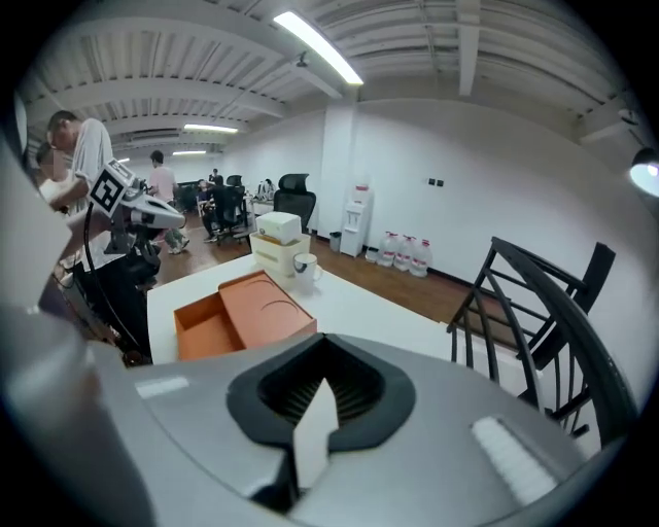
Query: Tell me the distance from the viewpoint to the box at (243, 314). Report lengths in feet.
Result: 1.0
